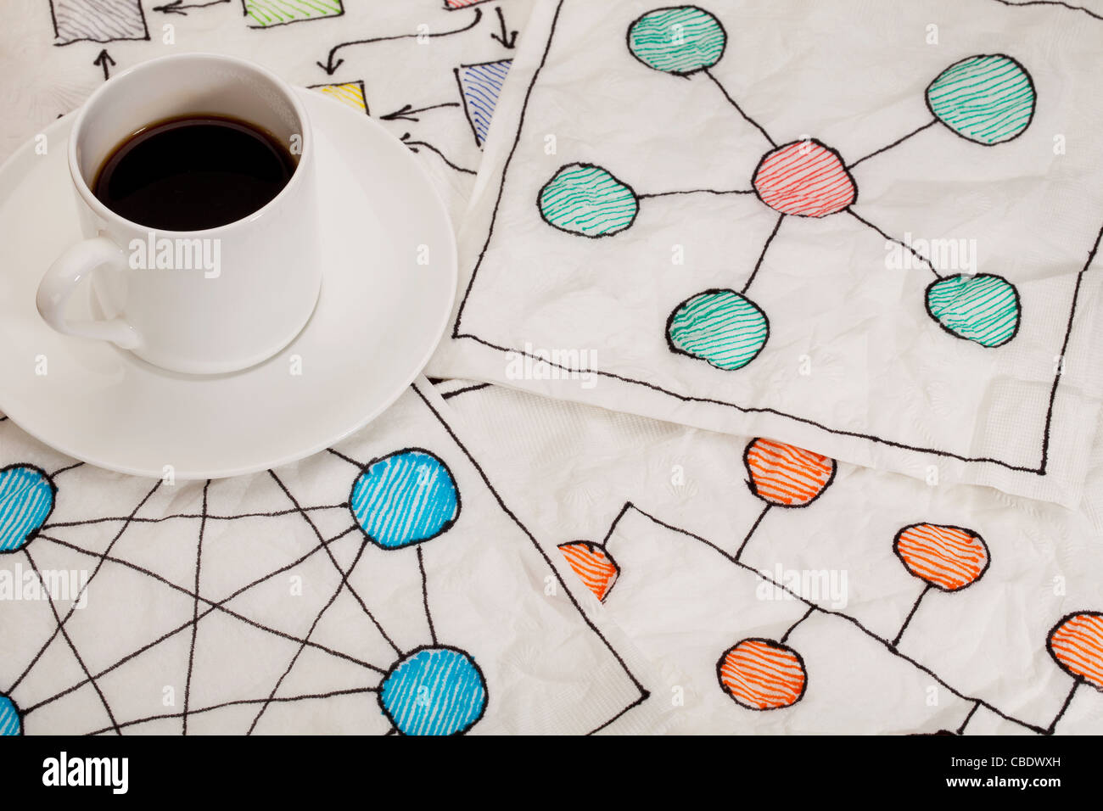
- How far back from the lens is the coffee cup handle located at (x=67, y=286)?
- About 315 millimetres.
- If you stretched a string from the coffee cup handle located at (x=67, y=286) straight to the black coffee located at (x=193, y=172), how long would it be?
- About 50 millimetres.
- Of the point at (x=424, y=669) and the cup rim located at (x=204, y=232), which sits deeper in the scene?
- The point at (x=424, y=669).
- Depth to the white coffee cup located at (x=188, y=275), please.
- About 324 millimetres.
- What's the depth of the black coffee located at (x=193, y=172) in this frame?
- About 348 millimetres.
